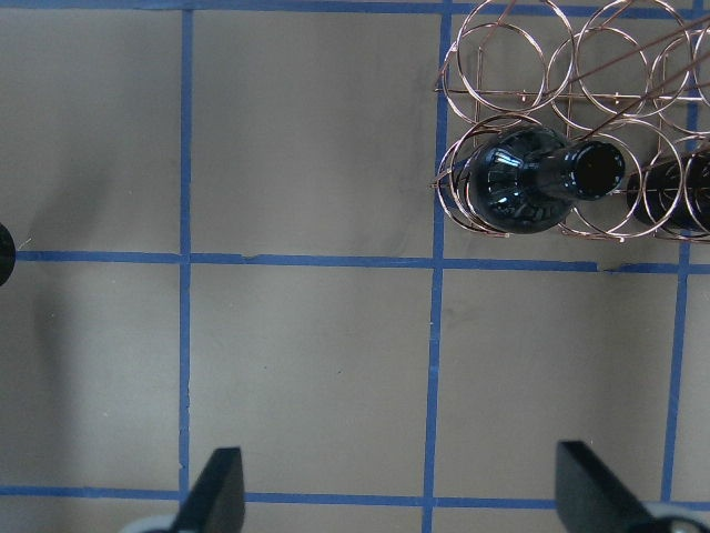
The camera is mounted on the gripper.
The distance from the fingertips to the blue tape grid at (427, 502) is 40.3 centimeters.
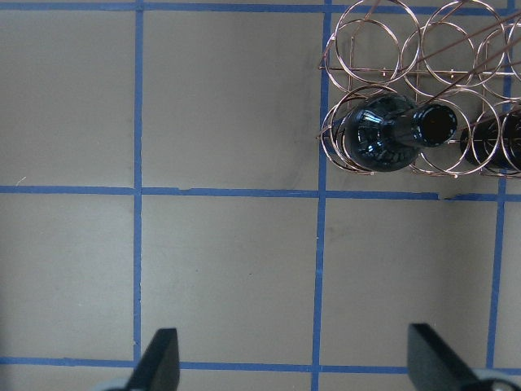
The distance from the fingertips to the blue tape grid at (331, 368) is 40.8 centimeters.
